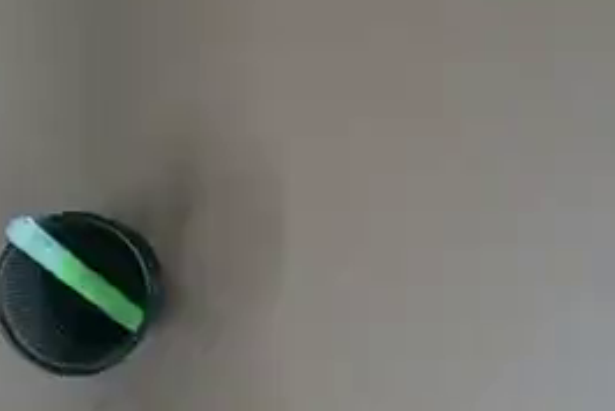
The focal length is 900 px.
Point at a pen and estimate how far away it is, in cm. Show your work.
Location: (77, 270)
Endpoints: (13, 223), (139, 326)
Size in the image = sqrt((139 - 13)**2 + (326 - 223)**2) = 163 px
Physical size ~ 9.1 cm
Depth = focal length * physical size / size in the image = 900 * 9.1 / 163 = 50.2 cm
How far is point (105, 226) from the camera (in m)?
0.515
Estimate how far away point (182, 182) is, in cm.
57.8
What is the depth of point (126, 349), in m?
0.521
